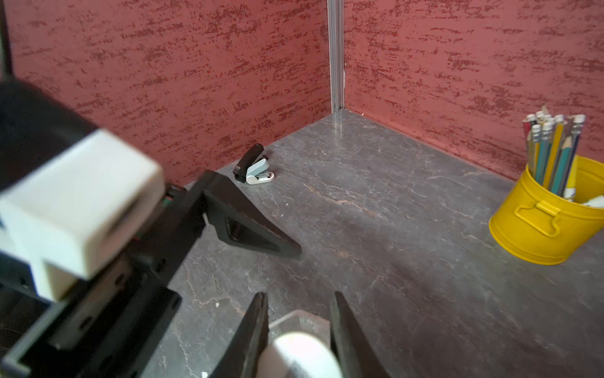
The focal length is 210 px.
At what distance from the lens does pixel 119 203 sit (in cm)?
5.7

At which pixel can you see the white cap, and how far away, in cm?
(301,356), 6.8 cm

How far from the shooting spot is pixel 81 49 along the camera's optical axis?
1.272 ft

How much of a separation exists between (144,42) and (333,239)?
1.713 feet

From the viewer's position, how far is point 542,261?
299 mm

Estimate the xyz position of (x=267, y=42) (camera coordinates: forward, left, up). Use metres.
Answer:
(0.555, 0.082, 0.348)

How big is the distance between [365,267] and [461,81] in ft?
1.340

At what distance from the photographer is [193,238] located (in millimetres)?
148

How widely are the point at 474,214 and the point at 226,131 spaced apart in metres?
0.601

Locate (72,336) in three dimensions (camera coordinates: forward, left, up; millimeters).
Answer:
(96, 102, -64)

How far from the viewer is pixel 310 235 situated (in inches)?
15.54

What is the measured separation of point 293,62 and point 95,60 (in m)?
0.449

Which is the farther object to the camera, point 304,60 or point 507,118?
point 304,60

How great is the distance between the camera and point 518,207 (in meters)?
0.285

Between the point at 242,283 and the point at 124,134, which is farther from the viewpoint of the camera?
the point at 124,134

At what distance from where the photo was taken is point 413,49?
0.488 m

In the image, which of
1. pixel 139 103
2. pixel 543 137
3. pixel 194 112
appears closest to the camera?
pixel 543 137

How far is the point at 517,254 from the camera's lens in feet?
1.026

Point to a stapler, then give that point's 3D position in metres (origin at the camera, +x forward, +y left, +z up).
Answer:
(259, 170), at (0.496, 0.092, 0.032)
